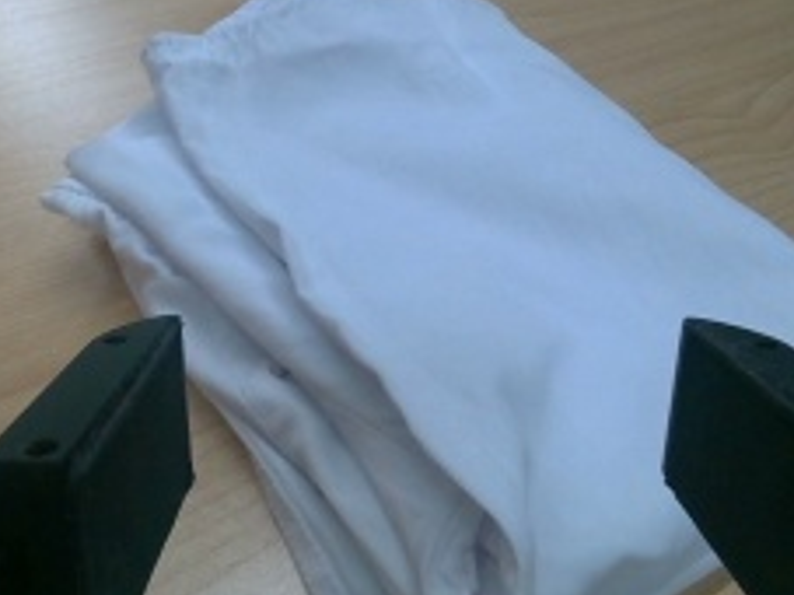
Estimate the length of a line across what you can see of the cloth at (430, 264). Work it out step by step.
Actual size ~ 20.9 cm
Edges: (231, 14), (688, 589)
Apparent size = sqrt((688 - 231)**2 + (589 - 14)**2) = 734 px
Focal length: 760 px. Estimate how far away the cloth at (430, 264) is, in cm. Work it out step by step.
Depth = focal length * actual size / apparent size = 760 * 20.9 / 734 = 21.6 cm
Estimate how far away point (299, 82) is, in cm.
24.2
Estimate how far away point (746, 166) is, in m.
0.295
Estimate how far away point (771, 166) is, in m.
0.296
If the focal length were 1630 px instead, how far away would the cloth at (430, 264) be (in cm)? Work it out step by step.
Depth = focal length * actual size / apparent size = 1630 * 20.9 / 734 = 46.4 cm
